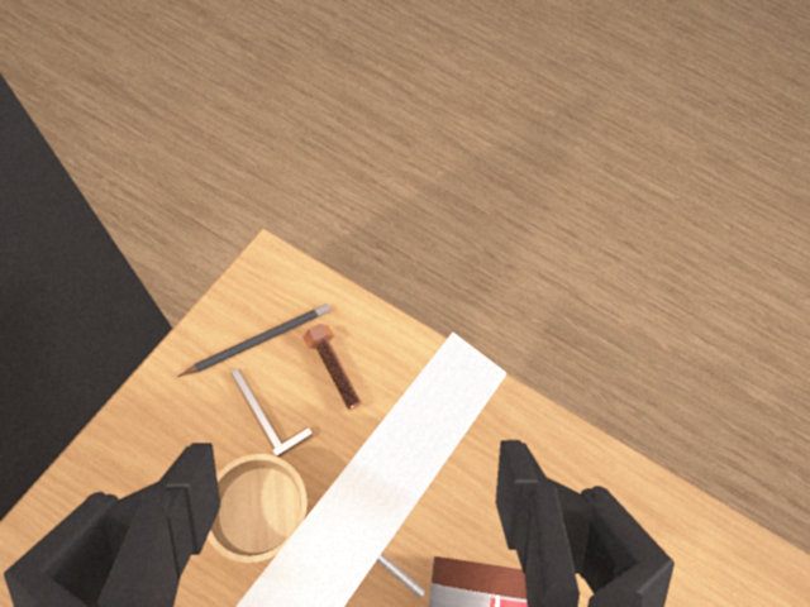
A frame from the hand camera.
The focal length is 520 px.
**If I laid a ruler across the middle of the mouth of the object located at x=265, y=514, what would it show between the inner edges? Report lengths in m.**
0.055 m.

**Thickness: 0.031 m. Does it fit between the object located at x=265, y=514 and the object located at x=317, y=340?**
Yes.

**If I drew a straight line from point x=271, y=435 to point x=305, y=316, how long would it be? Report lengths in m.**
0.092 m.

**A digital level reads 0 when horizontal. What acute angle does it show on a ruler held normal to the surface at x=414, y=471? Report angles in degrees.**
90 deg.

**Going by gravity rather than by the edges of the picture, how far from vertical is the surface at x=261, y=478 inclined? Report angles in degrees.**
90 deg.

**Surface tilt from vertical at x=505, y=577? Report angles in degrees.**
85 deg.

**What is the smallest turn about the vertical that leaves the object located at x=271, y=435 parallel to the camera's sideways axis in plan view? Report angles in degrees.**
55 deg.

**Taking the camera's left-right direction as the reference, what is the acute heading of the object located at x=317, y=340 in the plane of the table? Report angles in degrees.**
60 deg.

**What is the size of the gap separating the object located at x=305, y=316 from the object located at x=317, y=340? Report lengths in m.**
0.011 m.

